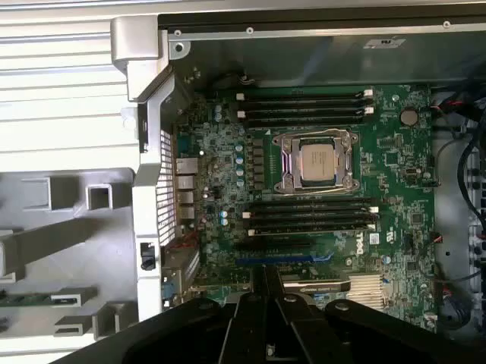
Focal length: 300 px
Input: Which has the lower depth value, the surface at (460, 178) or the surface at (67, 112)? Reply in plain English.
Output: Of the surface at (460, 178) and the surface at (67, 112), the one in front from the camera's view is the surface at (460, 178).
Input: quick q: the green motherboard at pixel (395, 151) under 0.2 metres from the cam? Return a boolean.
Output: False
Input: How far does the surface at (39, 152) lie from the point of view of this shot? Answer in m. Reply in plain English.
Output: The estimated depth of the surface at (39, 152) from the camera is 0.379 metres.
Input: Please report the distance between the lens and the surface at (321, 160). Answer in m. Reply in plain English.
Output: The surface at (321, 160) has a depth from the camera of 0.349 metres.
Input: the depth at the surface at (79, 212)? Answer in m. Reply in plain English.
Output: The photo places the surface at (79, 212) at a depth of 0.373 metres.
